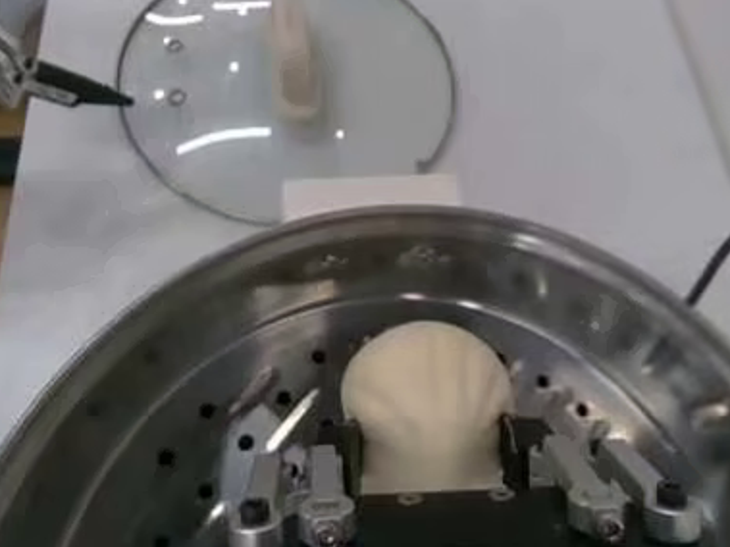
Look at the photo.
### How far off is the spot at column 684, row 403 from whoever took this picture?
A: 13 inches B: 7 inches C: 9 inches D: 19 inches
C

### depth from camera for the cream-white round dough bun seen at column 424, row 401
A: 4 inches B: 9 inches
B

### How far away from the viewer does the spot at column 189, row 118 sit?
A: 9 inches B: 20 inches
B

